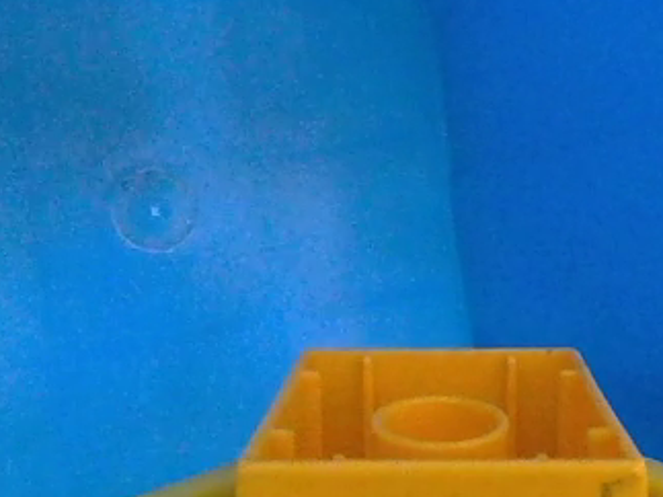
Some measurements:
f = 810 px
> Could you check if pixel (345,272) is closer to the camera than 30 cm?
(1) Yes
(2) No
(1)
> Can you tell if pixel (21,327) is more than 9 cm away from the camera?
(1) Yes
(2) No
(1)
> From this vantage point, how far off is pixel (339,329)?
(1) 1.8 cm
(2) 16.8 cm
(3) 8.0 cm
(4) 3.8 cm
(2)
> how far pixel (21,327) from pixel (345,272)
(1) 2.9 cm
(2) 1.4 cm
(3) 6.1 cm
(3)
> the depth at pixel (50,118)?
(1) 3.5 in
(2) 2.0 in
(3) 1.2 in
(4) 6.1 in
(4)
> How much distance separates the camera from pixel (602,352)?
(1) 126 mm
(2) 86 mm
(1)
